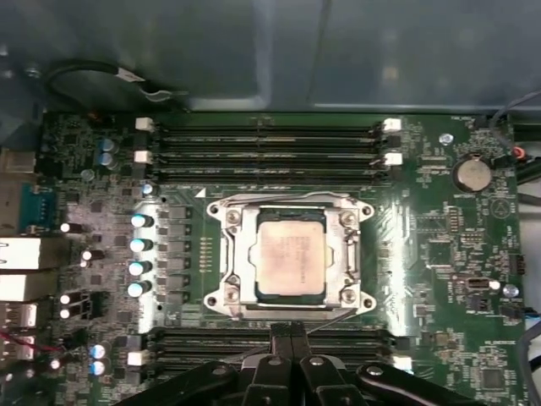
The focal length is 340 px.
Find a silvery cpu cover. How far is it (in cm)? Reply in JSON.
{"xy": [239, 253], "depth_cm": 20.0}
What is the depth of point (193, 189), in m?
0.21
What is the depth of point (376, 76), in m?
0.17
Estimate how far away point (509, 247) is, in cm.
20.6
